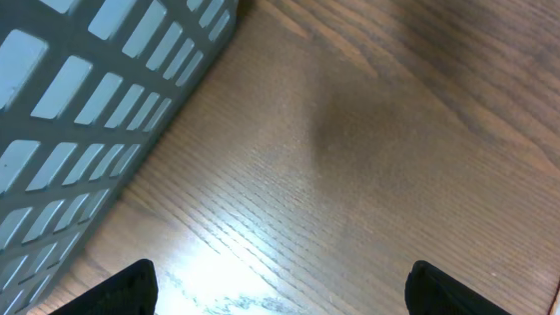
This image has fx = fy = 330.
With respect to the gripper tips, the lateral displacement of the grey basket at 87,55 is 7.0 cm to the left.
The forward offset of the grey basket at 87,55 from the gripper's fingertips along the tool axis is 5.4 cm.
